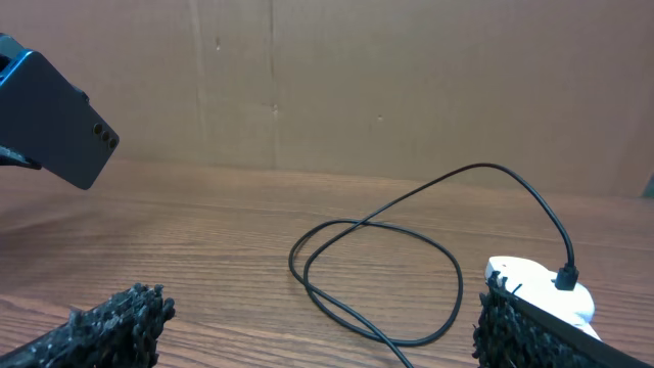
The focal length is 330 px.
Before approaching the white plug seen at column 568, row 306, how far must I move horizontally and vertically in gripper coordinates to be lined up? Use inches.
8.0 in to the right; 5.3 in down.
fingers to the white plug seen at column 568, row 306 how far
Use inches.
11.0 in.
